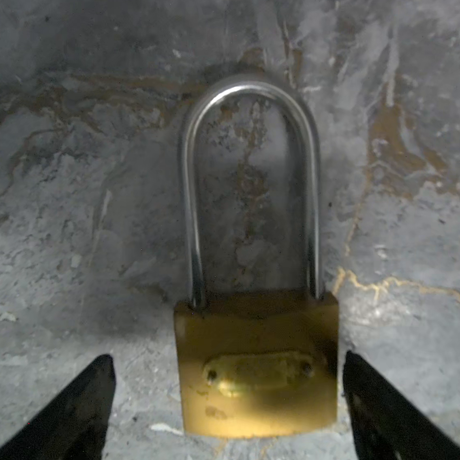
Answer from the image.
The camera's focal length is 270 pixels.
Operator: how far left right up down to get on the brass padlock seen at x=256, y=368
Robot: 1.0cm right and 0.5cm up
Operator: How much space is there between your fingertips and the long steel shackle seen at x=191, y=200?
Robot: 5.8cm
